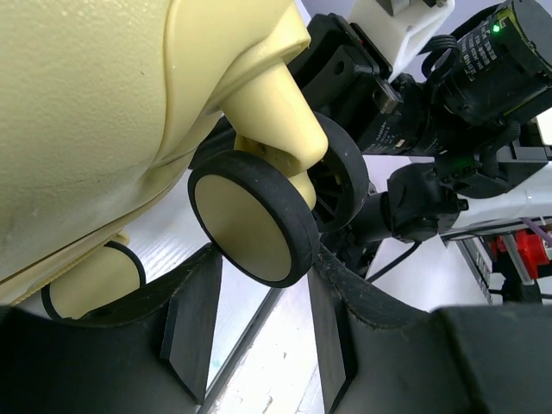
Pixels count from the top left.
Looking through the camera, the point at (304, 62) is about 201mm away.
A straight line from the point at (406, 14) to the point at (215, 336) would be 273mm long.
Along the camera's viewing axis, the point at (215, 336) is 295mm out.
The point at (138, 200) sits 128mm from the camera.
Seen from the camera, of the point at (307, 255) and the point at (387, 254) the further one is the point at (387, 254).
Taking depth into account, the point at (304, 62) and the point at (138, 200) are 132mm apart.
